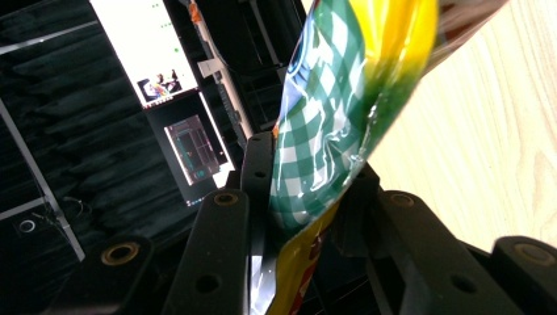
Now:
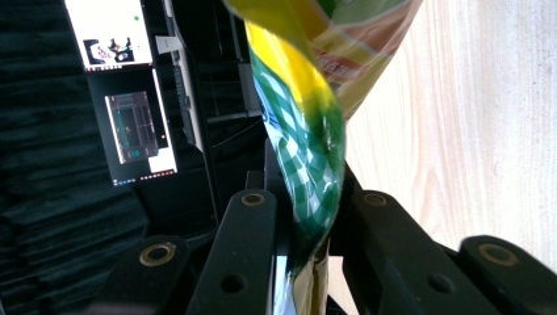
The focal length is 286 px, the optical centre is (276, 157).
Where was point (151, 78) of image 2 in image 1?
[200, 100]
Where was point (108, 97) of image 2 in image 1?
[167, 128]
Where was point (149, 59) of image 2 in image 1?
[194, 84]
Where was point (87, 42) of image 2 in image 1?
[140, 83]
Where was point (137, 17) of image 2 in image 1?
[176, 49]
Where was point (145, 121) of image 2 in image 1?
[202, 142]
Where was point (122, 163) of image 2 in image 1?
[191, 184]
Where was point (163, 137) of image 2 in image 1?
[221, 153]
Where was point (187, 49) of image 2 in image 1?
[228, 67]
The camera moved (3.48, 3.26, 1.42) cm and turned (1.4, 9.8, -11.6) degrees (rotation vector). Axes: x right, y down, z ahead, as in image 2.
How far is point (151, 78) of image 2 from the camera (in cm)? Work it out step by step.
Match in image 1: (200, 100)
Lens distortion: small
With the camera's turn undone = (200, 100) rotated by (-1.4, -9.8, 11.6) degrees = (159, 84)
Shift in x = 159 - 151 = 8 px, too small to triangulate
Estimated depth ≈ 145.8 cm
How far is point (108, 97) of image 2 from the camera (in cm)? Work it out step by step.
Match in image 1: (167, 128)
Lens distortion: small
With the camera's turn undone = (167, 128) rotated by (-1.4, -9.8, 11.6) degrees = (116, 105)
Shift in x = 116 - 108 = 8 px, too small to triangulate
Estimated depth ≈ 142.0 cm
